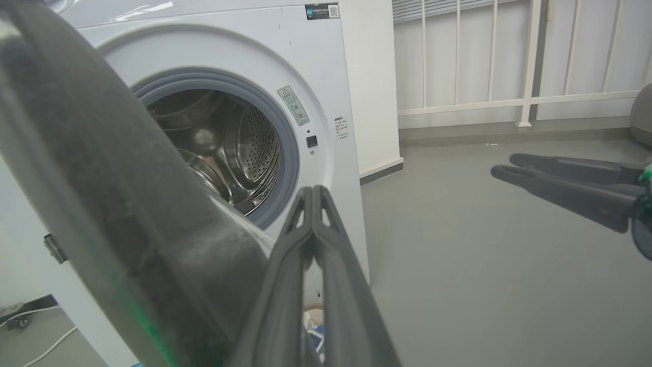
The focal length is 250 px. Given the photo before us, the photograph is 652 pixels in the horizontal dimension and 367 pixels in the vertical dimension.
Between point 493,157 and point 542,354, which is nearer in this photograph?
point 542,354

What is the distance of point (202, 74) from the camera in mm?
402

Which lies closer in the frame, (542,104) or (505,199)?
(505,199)

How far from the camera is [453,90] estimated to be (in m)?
1.720

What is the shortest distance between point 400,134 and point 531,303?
1.382 m

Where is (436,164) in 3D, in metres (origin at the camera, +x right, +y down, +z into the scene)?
(0.648, -0.067, 1.416)

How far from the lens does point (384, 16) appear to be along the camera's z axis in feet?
3.661

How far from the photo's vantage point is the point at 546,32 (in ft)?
4.565

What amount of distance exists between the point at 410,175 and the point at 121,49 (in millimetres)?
1274

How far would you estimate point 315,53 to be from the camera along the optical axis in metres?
0.457

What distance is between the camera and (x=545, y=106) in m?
1.562

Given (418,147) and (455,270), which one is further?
(418,147)

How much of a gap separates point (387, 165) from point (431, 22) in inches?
39.88

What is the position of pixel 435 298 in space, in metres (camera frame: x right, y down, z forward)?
(0.304, 0.330, 0.664)

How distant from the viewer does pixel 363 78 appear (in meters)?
1.181

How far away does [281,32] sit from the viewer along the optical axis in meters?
0.423

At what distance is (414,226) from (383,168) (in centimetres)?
49.5

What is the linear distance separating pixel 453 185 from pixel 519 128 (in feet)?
2.984

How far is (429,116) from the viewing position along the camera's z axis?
1.829 metres

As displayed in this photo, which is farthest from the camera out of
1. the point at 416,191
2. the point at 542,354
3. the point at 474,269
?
the point at 416,191

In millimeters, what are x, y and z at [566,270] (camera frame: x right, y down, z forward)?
(676, 262, 656)

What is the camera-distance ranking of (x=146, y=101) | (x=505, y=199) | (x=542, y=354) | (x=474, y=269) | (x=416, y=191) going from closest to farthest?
1. (x=146, y=101)
2. (x=542, y=354)
3. (x=474, y=269)
4. (x=505, y=199)
5. (x=416, y=191)

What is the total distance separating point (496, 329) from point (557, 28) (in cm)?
175.4
